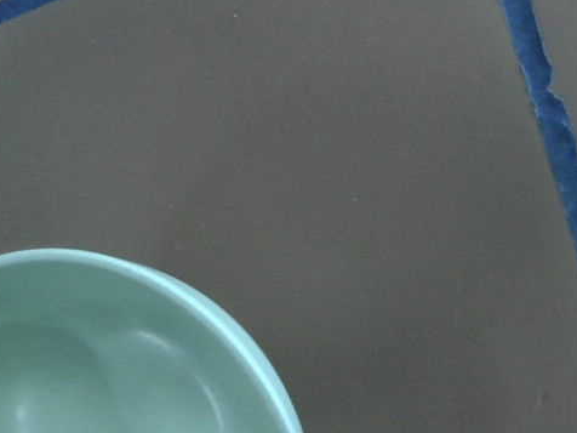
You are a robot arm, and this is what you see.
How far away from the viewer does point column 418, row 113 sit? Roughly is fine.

21 cm

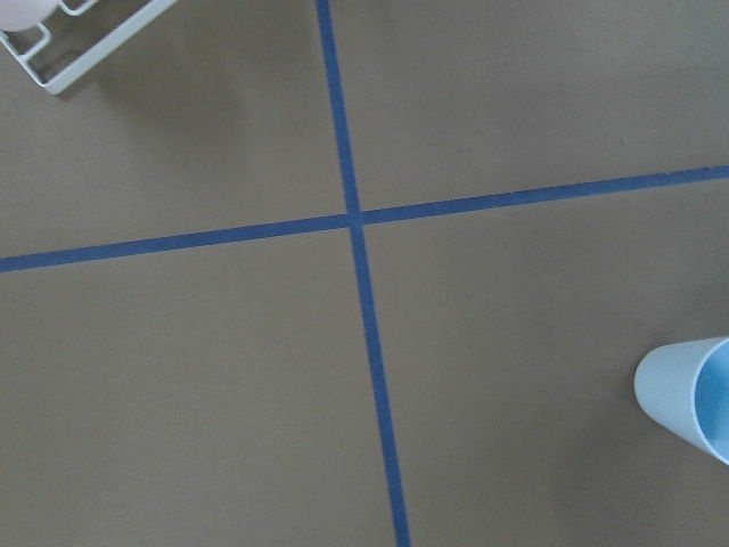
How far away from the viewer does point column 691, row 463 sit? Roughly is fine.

38 cm

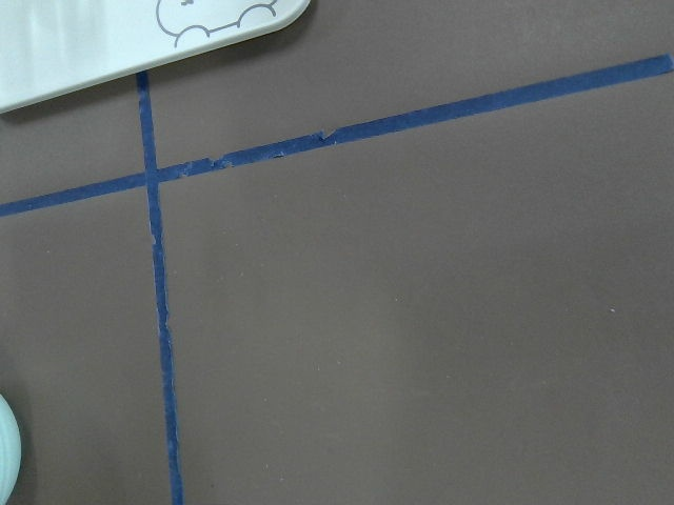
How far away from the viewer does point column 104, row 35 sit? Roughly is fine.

36 cm

